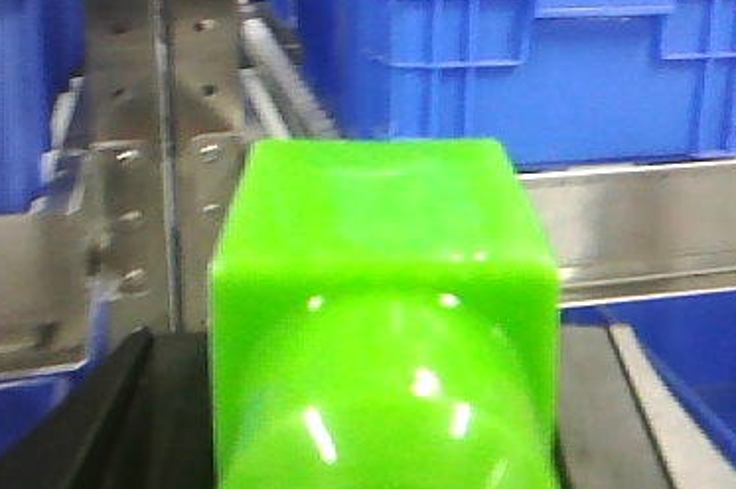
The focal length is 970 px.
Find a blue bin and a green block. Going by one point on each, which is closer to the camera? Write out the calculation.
Blue bin: at (506, 30), depth ~ 70.4 cm
Green block: at (387, 282), depth ~ 8.8 cm
Depths: 8.8 < 70.4
Answer: green block
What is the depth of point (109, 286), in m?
0.645
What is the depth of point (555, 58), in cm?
71.9
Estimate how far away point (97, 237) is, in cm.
63.2
